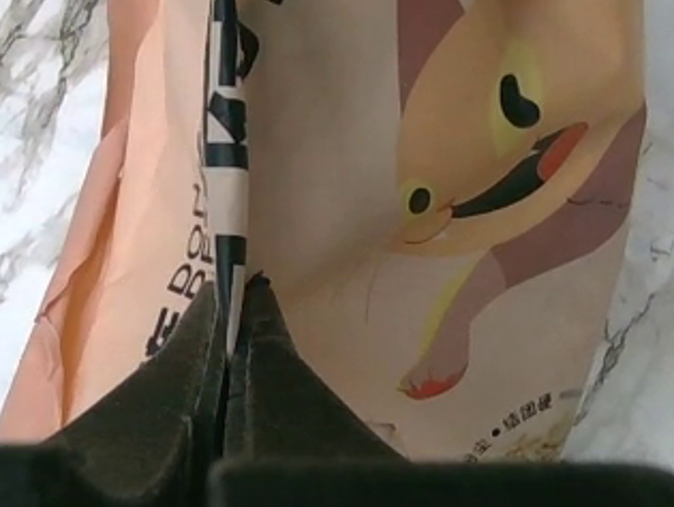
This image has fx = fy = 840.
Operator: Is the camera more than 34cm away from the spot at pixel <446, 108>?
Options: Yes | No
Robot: No
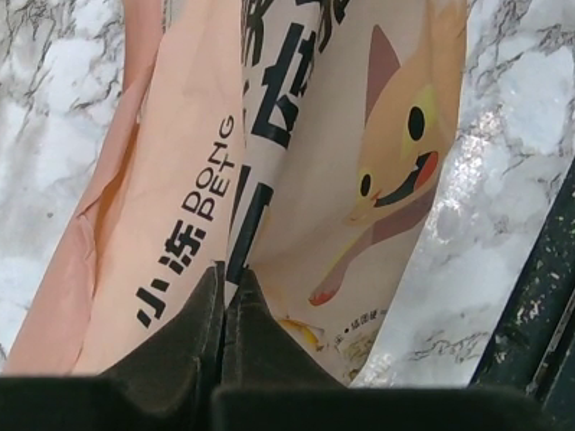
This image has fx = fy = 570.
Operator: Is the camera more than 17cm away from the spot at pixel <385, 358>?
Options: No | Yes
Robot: Yes
